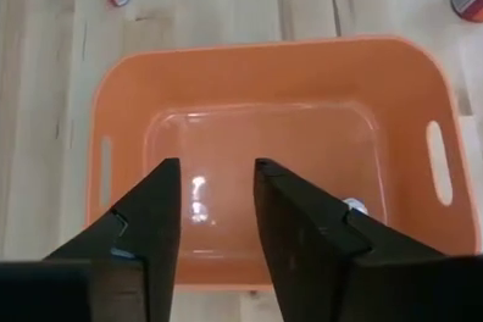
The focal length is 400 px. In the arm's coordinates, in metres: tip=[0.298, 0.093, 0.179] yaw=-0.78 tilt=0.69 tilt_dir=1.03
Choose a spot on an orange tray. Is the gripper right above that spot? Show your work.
Orange tray: at (287, 77)
Going straight down, the gripper lands at: (251, 216)
Offset right in the image: about 0.029 m
Offset up in the image: about 0.088 m
Image right, in the arm's axes = (cos(yaw), sin(yaw)) = (cos(-0.78), sin(-0.78)) = (0.711, -0.703)
Image up, in the arm's axes = (-sin(yaw), cos(yaw)) = (0.703, 0.711)
Move = offset right * image right + offset up * image up = 0.029 * (0.711, -0.703) + 0.088 * (0.703, 0.711) = (0.082, 0.042) m
Target = tip + move = (0.298, 0.093) + (0.082, 0.042) = (0.380, 0.135) m
Length of the move = sqrt(0.082^2 + 0.042^2) = 0.092 m
Lined up (within 0.02 m)? 0.092 >= 0.02, so no
